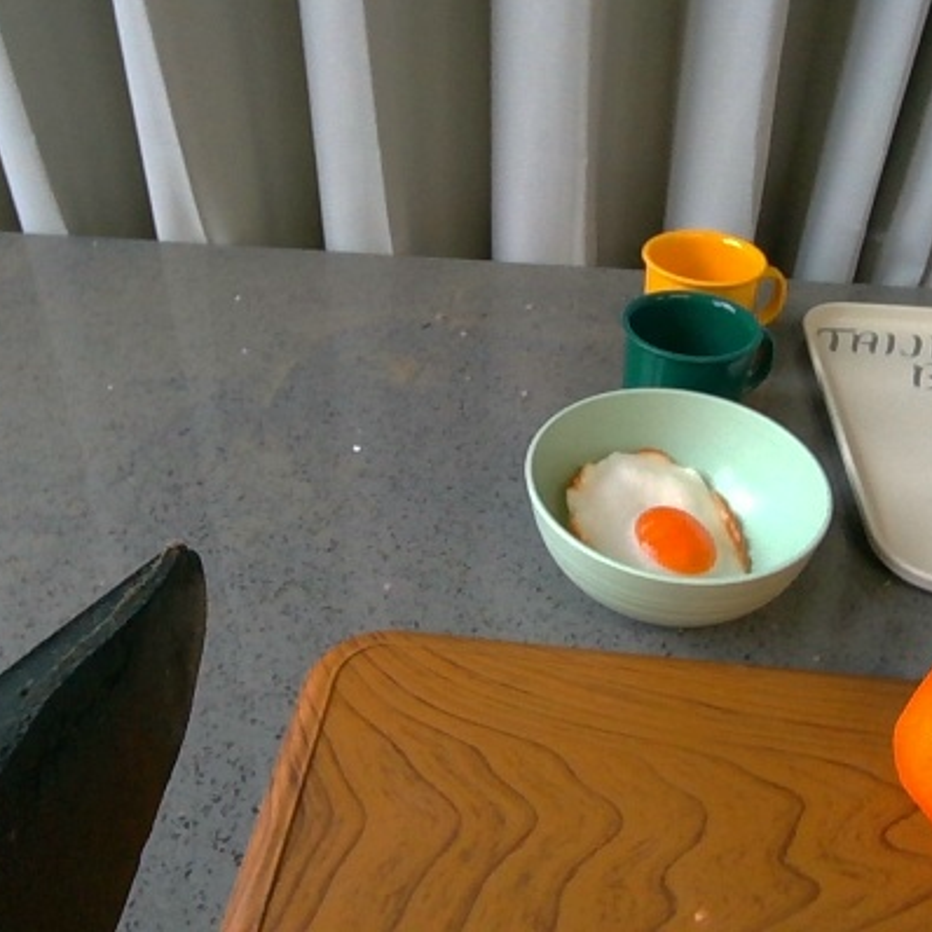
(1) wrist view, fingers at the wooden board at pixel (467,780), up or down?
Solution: Down
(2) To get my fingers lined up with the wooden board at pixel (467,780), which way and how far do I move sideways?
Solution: 0.016 m to the left
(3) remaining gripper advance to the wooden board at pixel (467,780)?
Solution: Roughly 0.135 m
